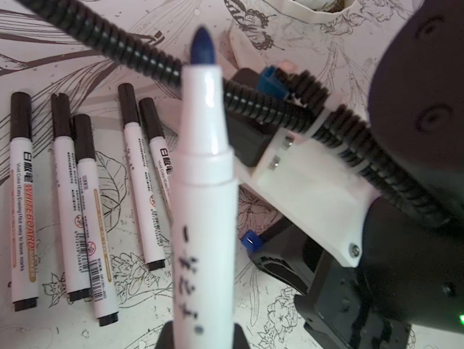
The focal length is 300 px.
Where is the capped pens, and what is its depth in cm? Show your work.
Position in the image: (76, 205)
Edge pixels: (57, 94), (79, 299)
Size in pixels = √((79 − 57)² + (299 − 94)²) = 206 px
Actual size ≈ 13.6 cm
Distance from the camera = focal length × actual size ÷ size in pixels = 300 × 13.6 ÷ 206 = 19.8 cm
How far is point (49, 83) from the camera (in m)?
0.24
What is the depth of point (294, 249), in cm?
16.7
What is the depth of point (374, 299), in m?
0.14
